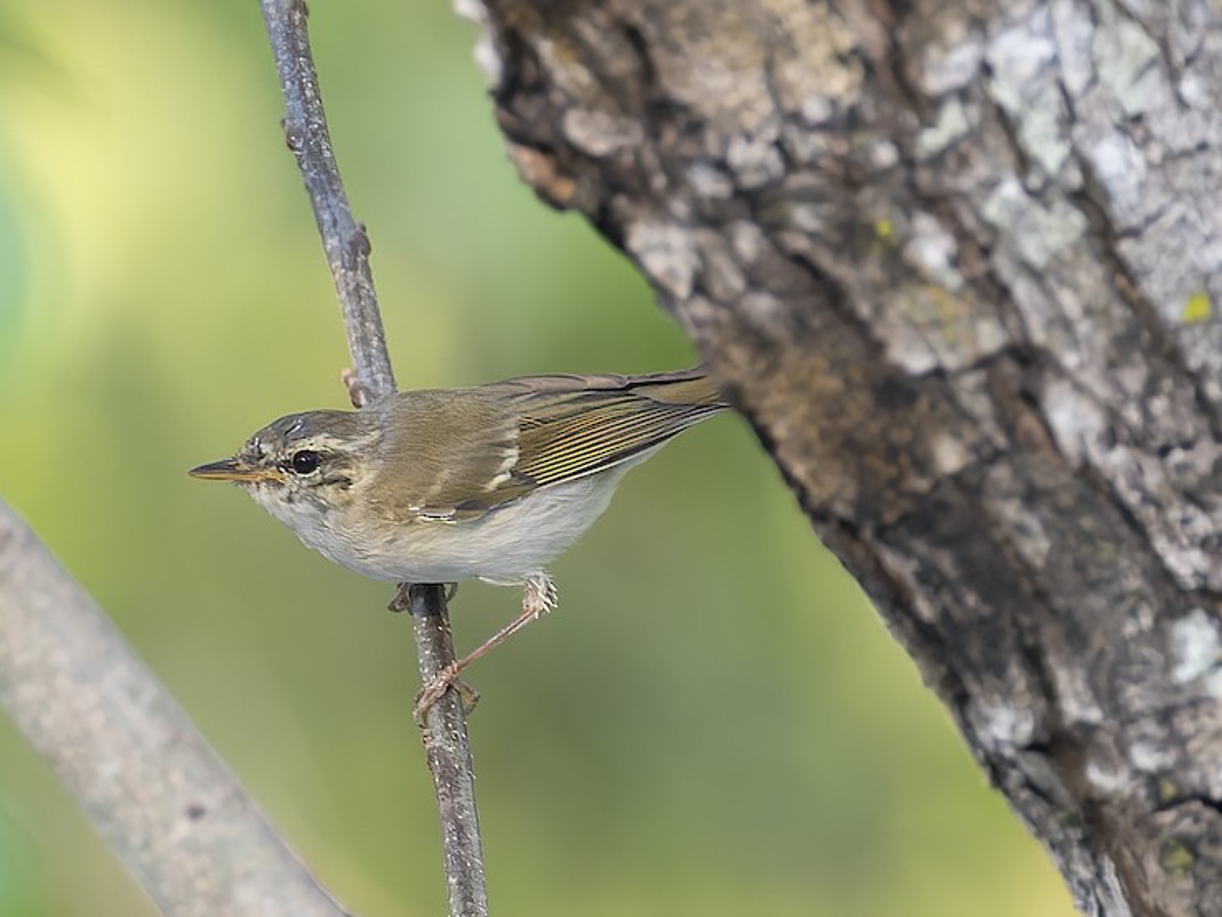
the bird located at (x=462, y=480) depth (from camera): 51 centimetres.
